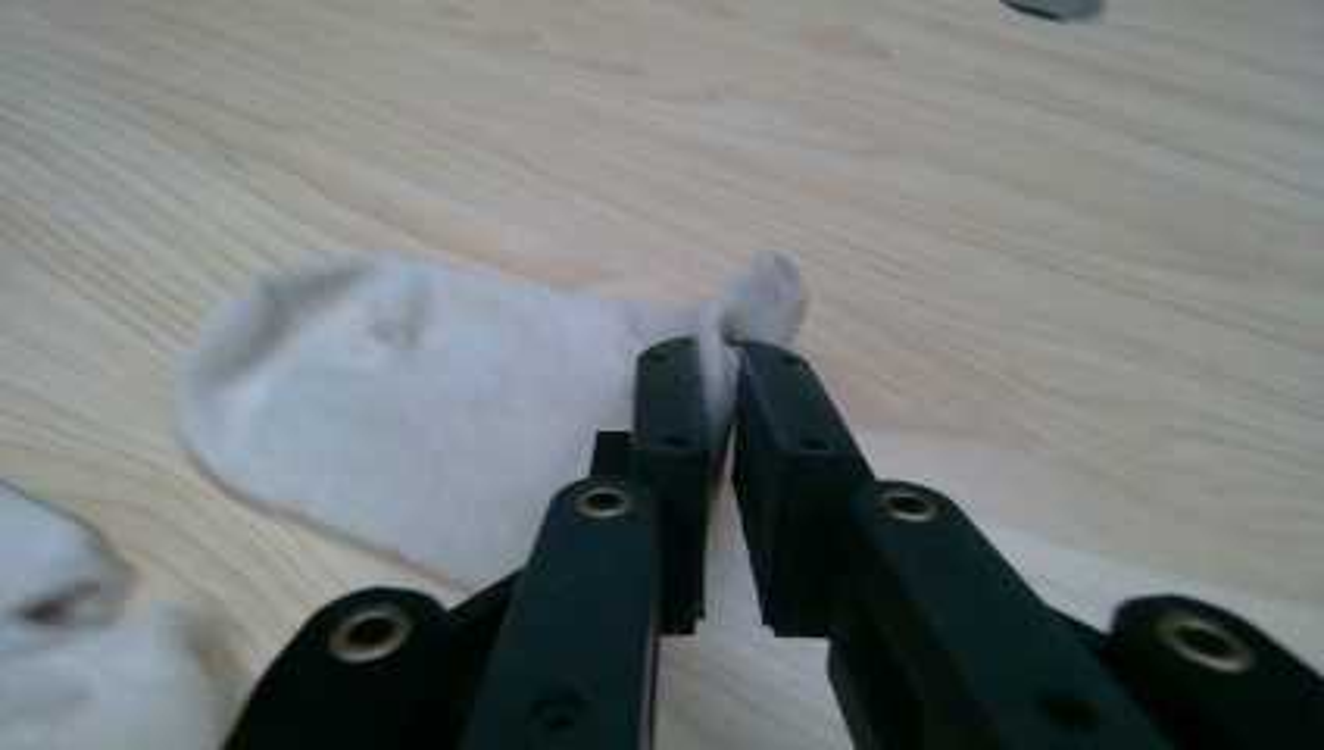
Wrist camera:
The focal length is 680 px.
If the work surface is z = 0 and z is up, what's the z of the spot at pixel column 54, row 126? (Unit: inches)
Its height is 0.0 inches.

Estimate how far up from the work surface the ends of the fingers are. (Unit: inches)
The tips are 1.8 inches up.

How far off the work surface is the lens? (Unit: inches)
The camera is at 5.6 inches.

